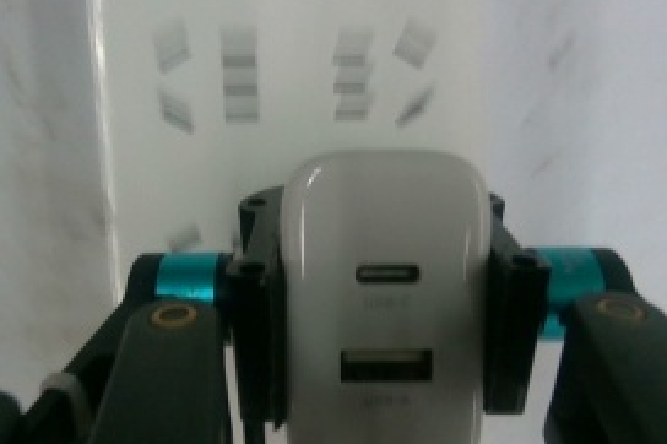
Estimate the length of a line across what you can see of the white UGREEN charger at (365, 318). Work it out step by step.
True size ≈ 3.3 cm
Endpoints: (288, 318), (481, 318)
Size in the image = 481 - 288 = 193 px
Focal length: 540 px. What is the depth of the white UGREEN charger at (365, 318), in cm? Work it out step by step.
Depth = focal length · true size / size in the image = 540 · 3.3 / 193 = 9.2 cm
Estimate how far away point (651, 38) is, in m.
0.161
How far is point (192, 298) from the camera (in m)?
0.087
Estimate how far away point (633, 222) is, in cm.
16.6
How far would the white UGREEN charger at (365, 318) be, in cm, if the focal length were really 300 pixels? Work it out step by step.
Depth = focal length · true size / size in the image = 300 · 3.3 / 193 = 5.1 cm
